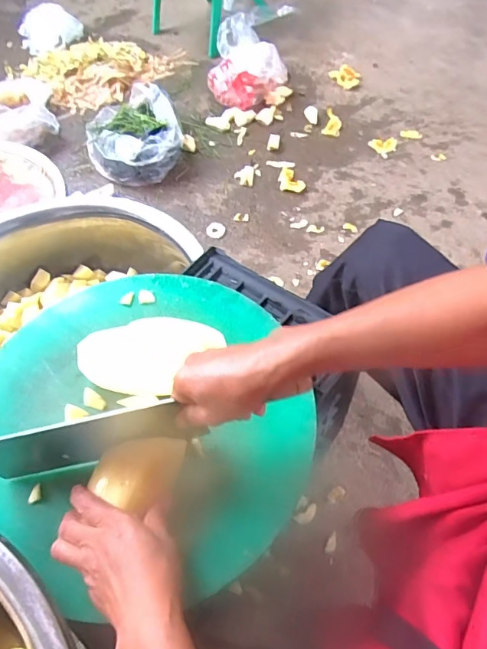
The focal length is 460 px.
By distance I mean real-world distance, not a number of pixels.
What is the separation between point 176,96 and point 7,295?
989mm

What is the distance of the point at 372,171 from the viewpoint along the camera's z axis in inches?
50.81

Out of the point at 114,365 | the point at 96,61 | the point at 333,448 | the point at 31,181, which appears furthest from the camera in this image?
the point at 96,61

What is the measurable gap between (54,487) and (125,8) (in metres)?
2.19

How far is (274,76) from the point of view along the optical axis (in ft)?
4.80

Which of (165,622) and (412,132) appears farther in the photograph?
(412,132)

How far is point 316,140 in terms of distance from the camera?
1391 mm

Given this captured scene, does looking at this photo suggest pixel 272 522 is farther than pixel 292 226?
No

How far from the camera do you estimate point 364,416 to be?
0.90 meters

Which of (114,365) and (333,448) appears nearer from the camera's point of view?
(114,365)

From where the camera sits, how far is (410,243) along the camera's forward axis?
1.698ft

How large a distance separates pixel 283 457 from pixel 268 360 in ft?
0.62

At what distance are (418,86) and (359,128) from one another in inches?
11.53

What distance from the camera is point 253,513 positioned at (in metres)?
0.48

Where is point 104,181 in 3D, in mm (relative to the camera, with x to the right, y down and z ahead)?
(-410, -421, 1354)

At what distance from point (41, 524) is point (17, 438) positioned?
0.377 feet

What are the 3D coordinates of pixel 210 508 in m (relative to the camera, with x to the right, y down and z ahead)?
(-0.034, 0.190, 0.473)

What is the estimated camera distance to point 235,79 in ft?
4.66

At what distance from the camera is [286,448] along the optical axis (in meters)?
0.51

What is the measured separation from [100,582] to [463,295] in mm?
361

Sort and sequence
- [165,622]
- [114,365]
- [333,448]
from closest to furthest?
[165,622]
[114,365]
[333,448]

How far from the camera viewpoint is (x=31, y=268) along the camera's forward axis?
0.95 m

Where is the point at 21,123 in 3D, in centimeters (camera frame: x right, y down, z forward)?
(-66.8, -60.3, 137.8)
